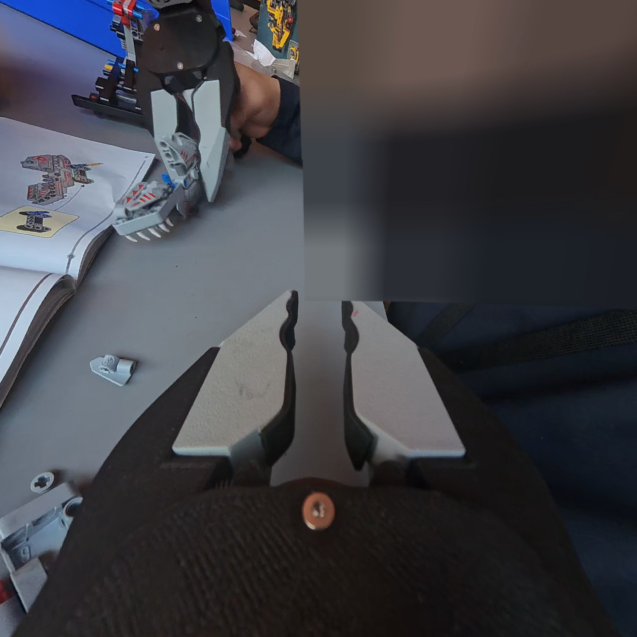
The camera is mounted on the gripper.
depth at the assembly located at 154,201 (centimetres) = 20.3
camera proximity the open instruction booklet located at 48,204 vs the blue bin located at 65,14 = open instruction booklet
the surface at 15,211 depth (from camera) (centimetres) = 18.9
